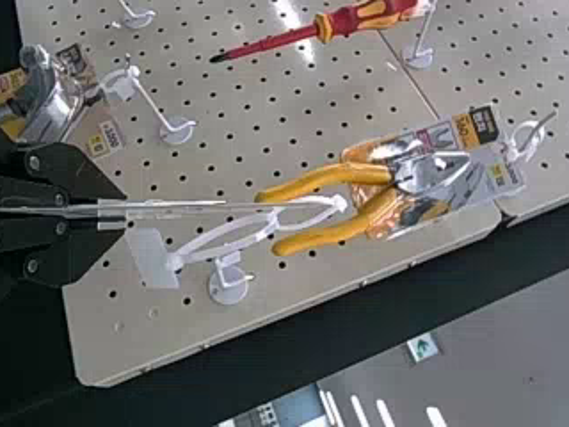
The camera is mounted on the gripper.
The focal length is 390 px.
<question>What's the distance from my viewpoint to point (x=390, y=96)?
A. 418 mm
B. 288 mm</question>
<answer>A</answer>
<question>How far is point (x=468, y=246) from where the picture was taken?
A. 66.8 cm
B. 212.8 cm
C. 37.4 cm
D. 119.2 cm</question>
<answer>C</answer>
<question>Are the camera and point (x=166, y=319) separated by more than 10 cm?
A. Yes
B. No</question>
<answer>A</answer>
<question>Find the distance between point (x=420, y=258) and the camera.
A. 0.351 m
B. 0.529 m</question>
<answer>A</answer>
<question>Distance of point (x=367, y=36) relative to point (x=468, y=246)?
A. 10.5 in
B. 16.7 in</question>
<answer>A</answer>
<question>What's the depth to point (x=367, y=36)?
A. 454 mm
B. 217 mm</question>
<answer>A</answer>
